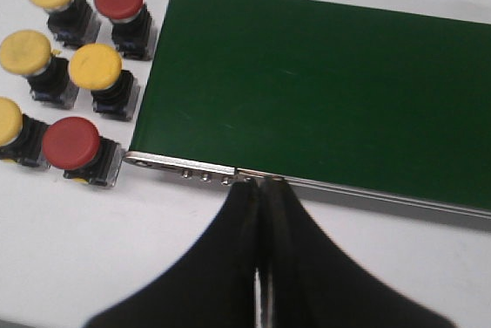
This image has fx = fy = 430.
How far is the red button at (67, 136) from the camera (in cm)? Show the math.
Real size ≈ 3.6 cm
Edges: (60, 121), (82, 165)
Size in pixels = √((82 - 60)² + (165 - 121)²) = 49 px
Distance from the camera = focal length · real size / size in pixels = 430 · 3.6 / 49 = 31.6 cm
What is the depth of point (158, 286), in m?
0.07
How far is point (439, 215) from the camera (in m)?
0.36
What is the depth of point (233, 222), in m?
0.10
